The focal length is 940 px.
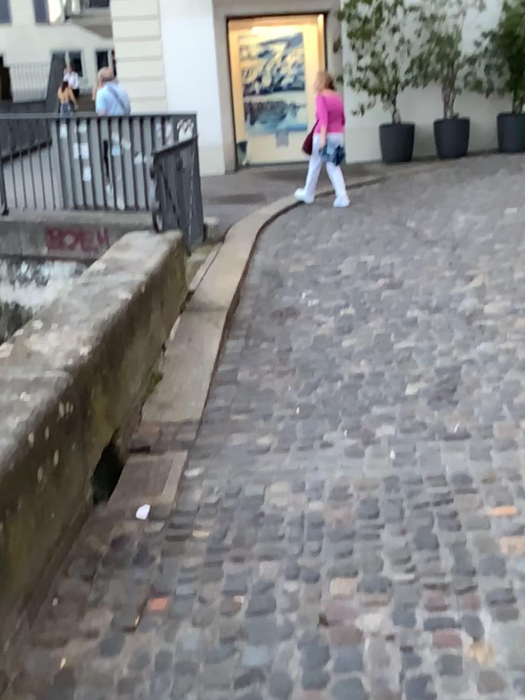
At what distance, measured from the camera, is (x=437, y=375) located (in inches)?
195

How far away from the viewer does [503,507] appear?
11.2 ft

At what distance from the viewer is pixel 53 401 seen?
3.31m

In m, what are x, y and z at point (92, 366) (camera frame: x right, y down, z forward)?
(-0.72, 0.07, 3.98)

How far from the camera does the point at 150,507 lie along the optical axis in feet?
12.3

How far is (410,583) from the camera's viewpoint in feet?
9.78

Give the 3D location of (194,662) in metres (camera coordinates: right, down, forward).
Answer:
(-0.19, 0.89, 2.70)

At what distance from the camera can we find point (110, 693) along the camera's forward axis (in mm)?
2595

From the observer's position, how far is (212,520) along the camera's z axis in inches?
141

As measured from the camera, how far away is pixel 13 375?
3522 millimetres

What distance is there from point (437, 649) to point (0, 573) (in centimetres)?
124

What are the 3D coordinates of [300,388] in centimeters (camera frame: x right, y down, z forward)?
(20, 21, 499)

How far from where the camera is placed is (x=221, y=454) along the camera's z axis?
4228 millimetres
